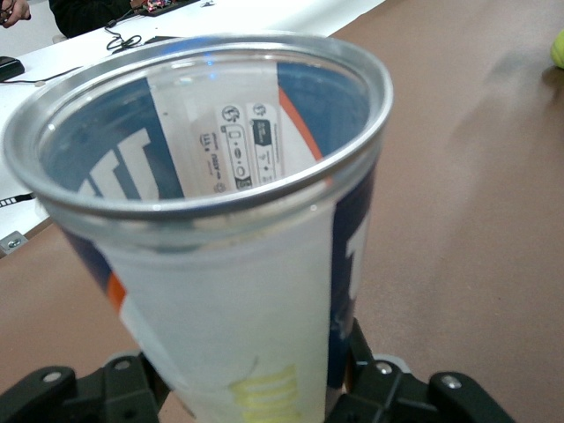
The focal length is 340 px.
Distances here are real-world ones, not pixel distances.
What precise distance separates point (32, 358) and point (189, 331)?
261 millimetres

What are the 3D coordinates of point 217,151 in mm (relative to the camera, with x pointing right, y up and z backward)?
(-29, 27, -145)

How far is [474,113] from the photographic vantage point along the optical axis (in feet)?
1.531

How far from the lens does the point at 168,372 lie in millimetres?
101

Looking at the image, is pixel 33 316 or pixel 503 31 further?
pixel 503 31

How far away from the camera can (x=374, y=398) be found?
9.3 centimetres

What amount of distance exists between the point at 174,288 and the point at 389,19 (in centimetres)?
89.9

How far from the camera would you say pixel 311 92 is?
0.123m

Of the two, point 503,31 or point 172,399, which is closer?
point 172,399

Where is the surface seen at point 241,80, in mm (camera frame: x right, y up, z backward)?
(-17, 52, -130)

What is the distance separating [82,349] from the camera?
261 millimetres

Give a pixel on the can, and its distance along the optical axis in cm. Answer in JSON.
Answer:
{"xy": [203, 189], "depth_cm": 15.2}

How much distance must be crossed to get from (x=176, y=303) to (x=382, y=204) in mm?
309

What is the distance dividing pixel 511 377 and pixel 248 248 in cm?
24.8

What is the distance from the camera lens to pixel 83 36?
0.940 m

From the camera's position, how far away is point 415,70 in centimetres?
58.0

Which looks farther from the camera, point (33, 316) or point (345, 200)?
point (33, 316)

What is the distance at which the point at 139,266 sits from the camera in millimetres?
66
